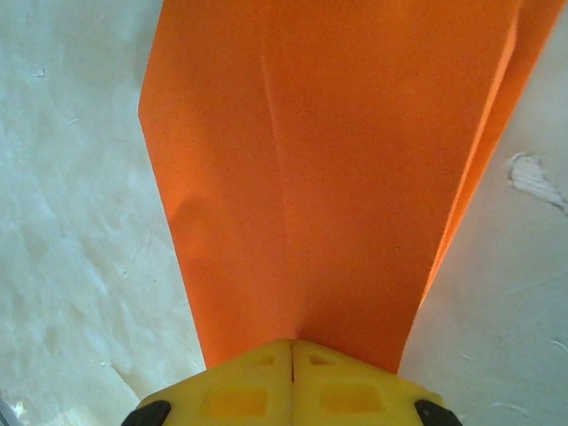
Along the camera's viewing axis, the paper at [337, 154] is 80 mm out.
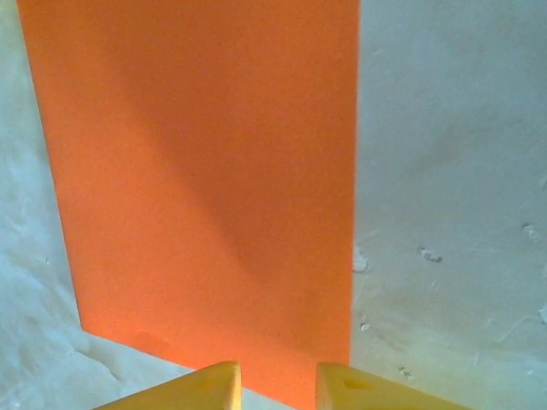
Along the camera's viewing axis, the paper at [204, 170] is 100 mm out.
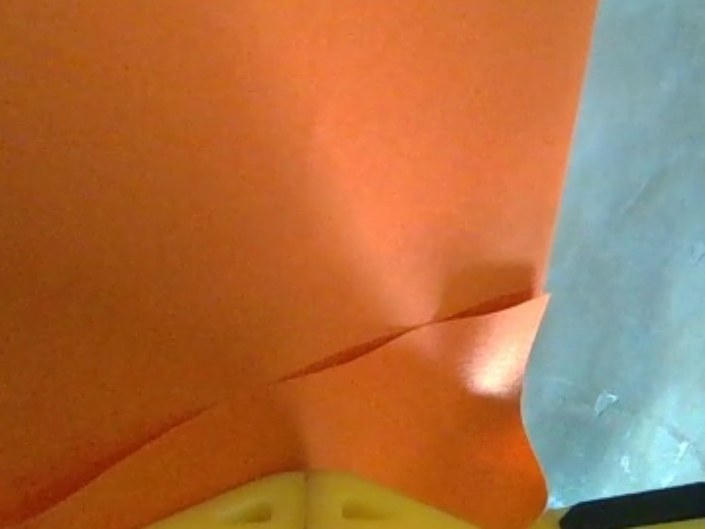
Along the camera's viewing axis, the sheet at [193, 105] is 68 mm out.
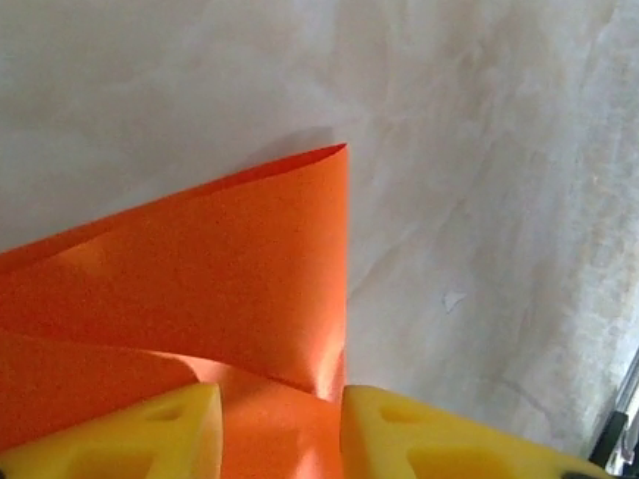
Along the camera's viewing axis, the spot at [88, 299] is 75 mm out.
